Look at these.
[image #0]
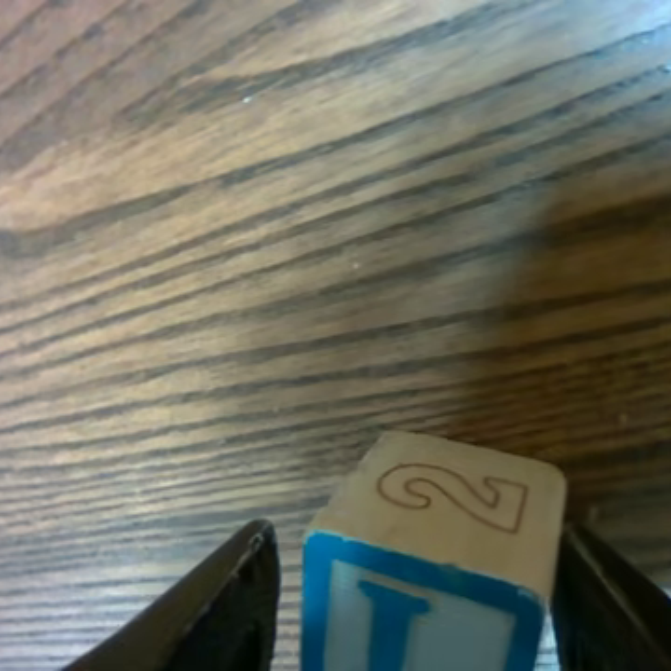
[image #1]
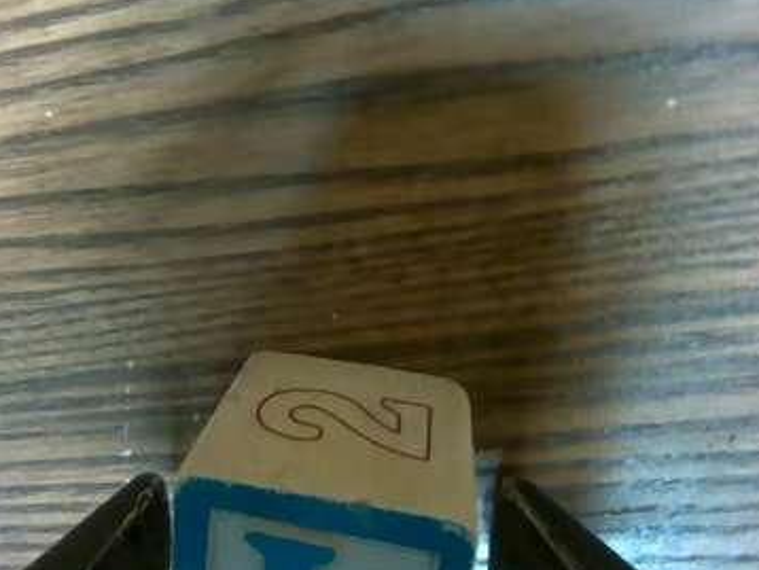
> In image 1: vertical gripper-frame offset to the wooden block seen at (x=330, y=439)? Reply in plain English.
The wooden block seen at (x=330, y=439) is 2.1 centimetres up.
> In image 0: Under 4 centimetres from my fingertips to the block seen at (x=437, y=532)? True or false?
true
